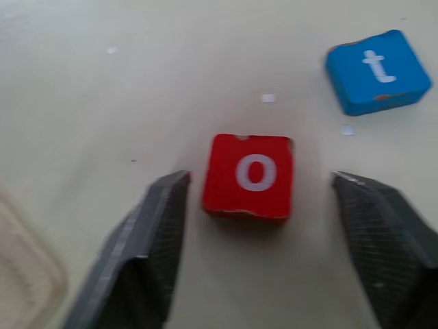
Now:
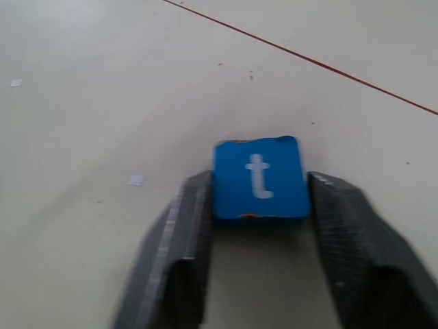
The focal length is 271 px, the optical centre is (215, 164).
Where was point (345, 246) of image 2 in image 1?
on the gripper
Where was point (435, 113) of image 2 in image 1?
out of view
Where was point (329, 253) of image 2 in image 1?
on the gripper
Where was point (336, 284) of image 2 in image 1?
on the gripper
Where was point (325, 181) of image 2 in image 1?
on the gripper
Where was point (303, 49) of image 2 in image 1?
out of view
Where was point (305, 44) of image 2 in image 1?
out of view
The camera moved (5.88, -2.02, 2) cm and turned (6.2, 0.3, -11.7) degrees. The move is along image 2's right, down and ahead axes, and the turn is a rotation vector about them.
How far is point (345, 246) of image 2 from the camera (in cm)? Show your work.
Match in image 1: it moves with the camera, so can't triangulate
Depth by eye ≈ 6.8 cm
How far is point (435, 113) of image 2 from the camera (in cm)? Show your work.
Match in image 1: out of view, so can't triangulate
Depth by eye ≈ 12.5 cm
